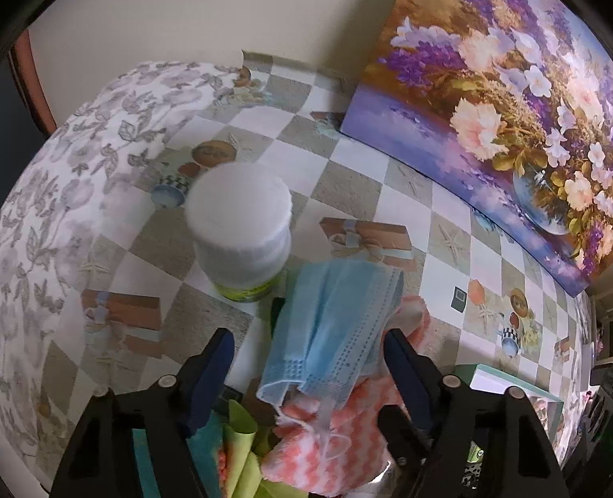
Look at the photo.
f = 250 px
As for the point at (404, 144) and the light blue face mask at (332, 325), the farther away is the point at (404, 144).
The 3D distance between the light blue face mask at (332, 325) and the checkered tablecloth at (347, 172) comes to 19.1 centimeters.
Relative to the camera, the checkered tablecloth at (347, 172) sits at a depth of 26.3 centimeters.
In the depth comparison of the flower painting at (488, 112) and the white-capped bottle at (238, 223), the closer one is the white-capped bottle.
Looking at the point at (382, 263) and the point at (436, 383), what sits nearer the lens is the point at (436, 383).
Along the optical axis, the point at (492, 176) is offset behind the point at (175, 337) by 8.0 centimeters.
